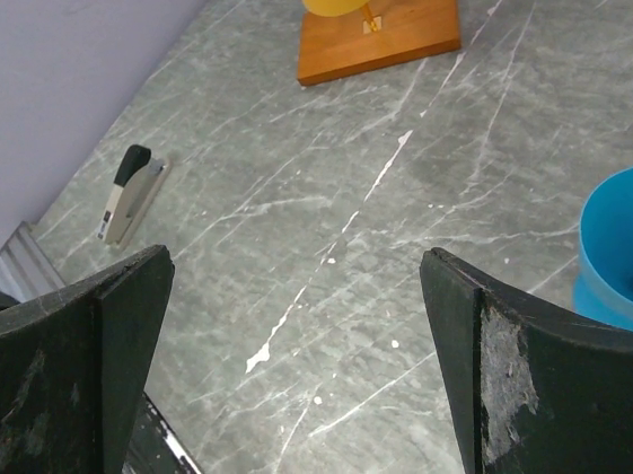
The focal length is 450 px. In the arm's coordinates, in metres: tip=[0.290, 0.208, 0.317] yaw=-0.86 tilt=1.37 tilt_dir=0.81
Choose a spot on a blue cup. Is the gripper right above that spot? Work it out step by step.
Blue cup: at (618, 248)
Spot straight below the gripper: (455, 358)
Gap right in the image ≈ 0.133 m
Gap up in the image ≈ 0.056 m
Image right, in the arm's axes = (cos(yaw), sin(yaw)) = (cos(-0.86), sin(-0.86)) = (0.652, -0.758)
Image up, in the arm's axes = (-sin(yaw), cos(yaw)) = (0.758, 0.652)
Move = gap right * image right + gap up * image up = 0.133 * (0.652, -0.758) + 0.056 * (0.758, 0.652) = (0.129, -0.064) m
Target = tip + move = (0.290, 0.208) + (0.129, -0.064) = (0.419, 0.144) m
Length of the move = sqrt(0.129^2 + (-0.064)^2) = 0.144 m
Lined up (within 0.02 m)? 0.144 >= 0.02, so no
